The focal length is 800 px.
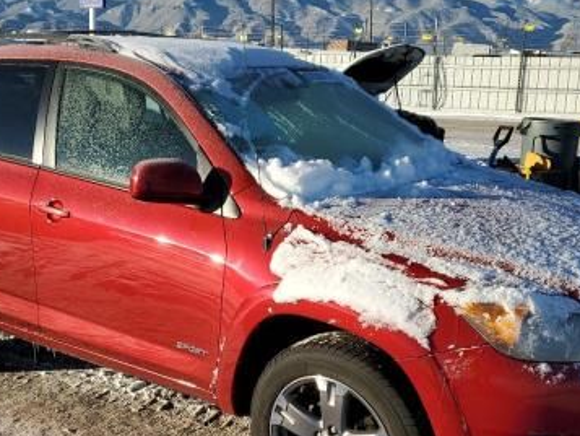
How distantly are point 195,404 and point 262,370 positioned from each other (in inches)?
38.8

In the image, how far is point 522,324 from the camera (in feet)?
8.40

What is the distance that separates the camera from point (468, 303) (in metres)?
2.60

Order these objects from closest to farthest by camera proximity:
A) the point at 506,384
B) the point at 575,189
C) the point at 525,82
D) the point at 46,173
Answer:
the point at 506,384 → the point at 46,173 → the point at 575,189 → the point at 525,82

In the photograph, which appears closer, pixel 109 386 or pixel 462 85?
pixel 109 386

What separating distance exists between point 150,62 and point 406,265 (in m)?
1.58

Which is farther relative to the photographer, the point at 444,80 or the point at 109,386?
the point at 444,80

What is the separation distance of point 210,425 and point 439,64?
2960 centimetres

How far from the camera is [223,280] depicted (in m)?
3.05

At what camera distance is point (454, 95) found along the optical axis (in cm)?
3171

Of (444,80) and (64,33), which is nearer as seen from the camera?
(64,33)

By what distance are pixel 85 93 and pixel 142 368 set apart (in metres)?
1.29

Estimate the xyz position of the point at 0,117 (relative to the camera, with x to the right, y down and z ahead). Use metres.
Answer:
(-1.46, -0.50, 4.00)

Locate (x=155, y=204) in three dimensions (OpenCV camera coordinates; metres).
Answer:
(-0.56, -0.06, 3.28)

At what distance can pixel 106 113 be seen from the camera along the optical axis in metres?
3.61

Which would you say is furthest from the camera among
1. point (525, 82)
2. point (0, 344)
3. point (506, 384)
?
point (525, 82)

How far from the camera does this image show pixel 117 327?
11.3ft

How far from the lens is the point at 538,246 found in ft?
9.65

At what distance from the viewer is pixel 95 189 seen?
349 centimetres

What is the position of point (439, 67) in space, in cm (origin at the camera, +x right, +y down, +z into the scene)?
(582, -584, 3181)

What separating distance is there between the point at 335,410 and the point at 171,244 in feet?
3.07

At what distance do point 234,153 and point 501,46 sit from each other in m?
37.3

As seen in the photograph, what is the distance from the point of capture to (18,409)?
390 cm
